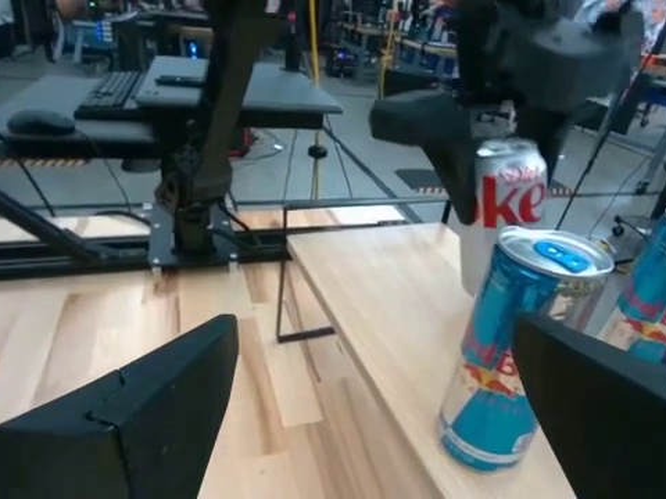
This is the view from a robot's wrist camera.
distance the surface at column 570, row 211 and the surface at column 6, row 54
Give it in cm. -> The surface at column 570, row 211 and the surface at column 6, row 54 are 542.4 cm apart.
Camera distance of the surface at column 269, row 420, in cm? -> The camera is separated from the surface at column 269, row 420 by 44.8 cm.
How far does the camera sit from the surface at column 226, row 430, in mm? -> The distance between the lens and the surface at column 226, row 430 is 432 mm.
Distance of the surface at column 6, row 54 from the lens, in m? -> In camera coordinates, the surface at column 6, row 54 has a depth of 4.535 m.
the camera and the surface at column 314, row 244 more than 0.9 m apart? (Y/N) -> N
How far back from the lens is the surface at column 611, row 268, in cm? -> The distance between the lens and the surface at column 611, row 268 is 20.0 cm.
